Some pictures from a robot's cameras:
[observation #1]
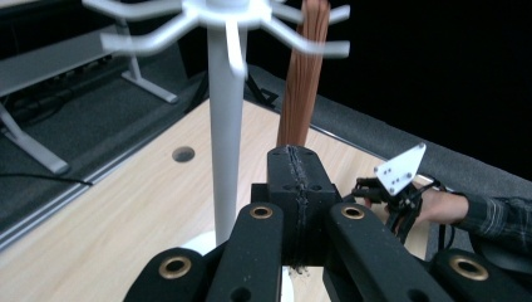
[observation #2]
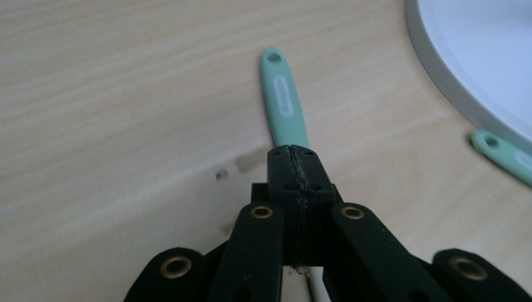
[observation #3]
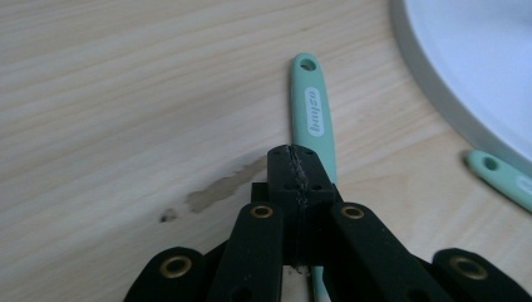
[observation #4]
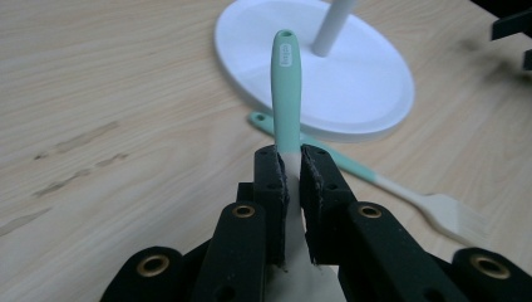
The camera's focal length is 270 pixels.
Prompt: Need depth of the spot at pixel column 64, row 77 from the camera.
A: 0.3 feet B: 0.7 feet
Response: B: 0.7 feet

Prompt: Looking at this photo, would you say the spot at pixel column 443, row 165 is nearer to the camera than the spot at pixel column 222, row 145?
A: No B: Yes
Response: A: No

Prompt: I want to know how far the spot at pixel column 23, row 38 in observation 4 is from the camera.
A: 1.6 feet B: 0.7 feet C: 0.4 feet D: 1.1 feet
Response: B: 0.7 feet

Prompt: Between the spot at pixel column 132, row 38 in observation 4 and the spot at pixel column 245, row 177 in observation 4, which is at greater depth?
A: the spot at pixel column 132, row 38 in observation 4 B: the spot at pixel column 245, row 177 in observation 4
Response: A: the spot at pixel column 132, row 38 in observation 4

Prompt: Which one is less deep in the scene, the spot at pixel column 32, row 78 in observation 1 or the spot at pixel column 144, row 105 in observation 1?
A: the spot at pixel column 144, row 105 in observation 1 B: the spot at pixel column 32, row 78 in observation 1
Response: B: the spot at pixel column 32, row 78 in observation 1

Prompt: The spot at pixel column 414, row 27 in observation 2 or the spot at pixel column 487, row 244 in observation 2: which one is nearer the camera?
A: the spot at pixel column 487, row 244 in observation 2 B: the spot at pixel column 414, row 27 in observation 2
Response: A: the spot at pixel column 487, row 244 in observation 2

